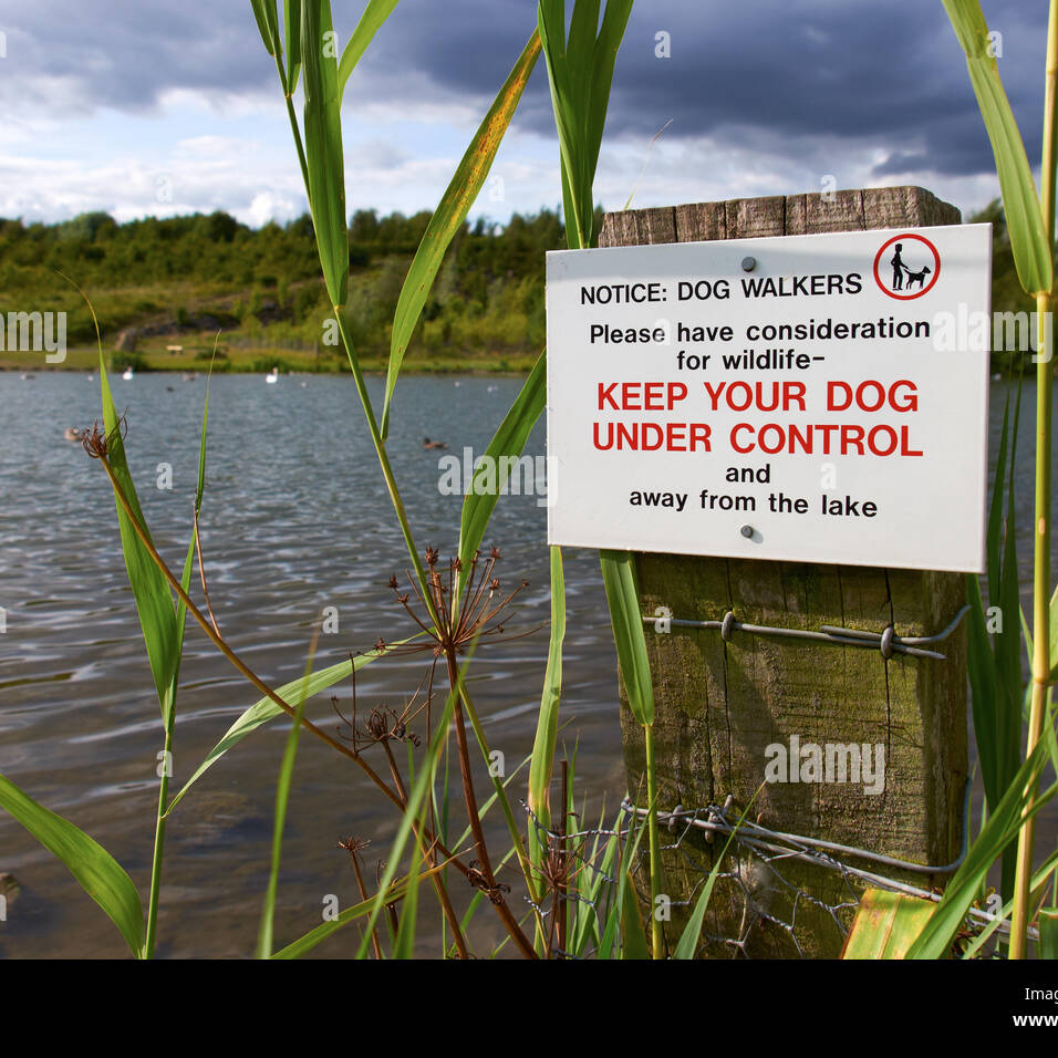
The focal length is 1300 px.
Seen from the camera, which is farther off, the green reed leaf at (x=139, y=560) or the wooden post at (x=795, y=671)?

the wooden post

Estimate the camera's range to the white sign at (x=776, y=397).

~83 cm

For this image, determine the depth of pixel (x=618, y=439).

~88 cm

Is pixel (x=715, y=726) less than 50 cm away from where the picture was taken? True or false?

false

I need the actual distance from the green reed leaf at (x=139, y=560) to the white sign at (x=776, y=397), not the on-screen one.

~41 cm

